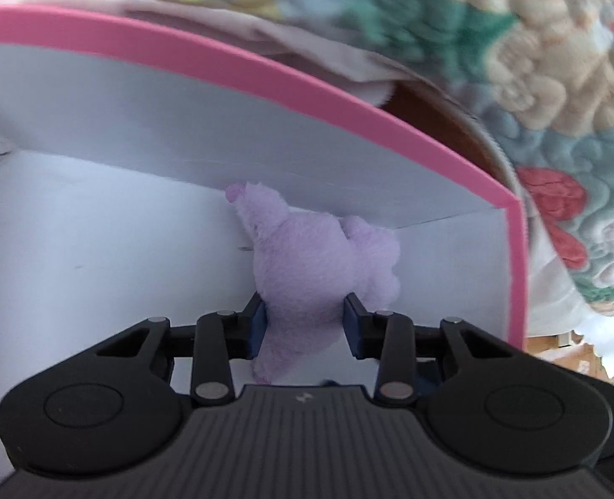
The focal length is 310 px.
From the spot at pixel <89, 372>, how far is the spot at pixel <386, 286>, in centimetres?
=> 14.6 centimetres
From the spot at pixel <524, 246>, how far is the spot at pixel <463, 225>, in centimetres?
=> 4.3 centimetres
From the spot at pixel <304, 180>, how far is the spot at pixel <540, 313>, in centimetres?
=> 24.6 centimetres
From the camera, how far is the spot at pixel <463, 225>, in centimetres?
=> 17.6 centimetres
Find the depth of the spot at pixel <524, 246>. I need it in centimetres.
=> 14.2 centimetres
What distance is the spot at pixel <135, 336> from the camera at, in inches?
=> 3.2 inches
